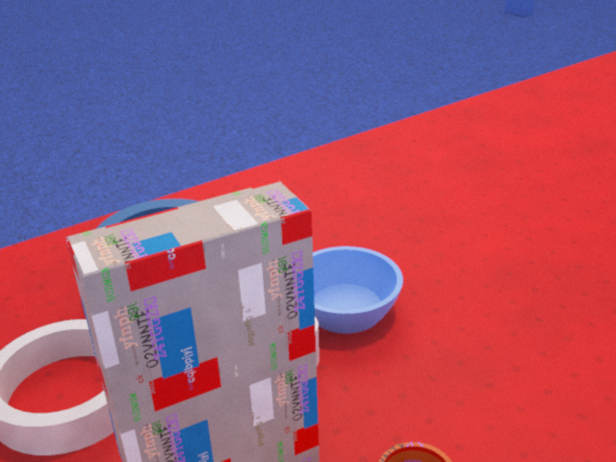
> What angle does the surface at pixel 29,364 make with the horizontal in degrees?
90
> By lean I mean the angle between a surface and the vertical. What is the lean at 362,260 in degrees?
19
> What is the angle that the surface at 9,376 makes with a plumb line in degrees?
0
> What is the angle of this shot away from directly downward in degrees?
58
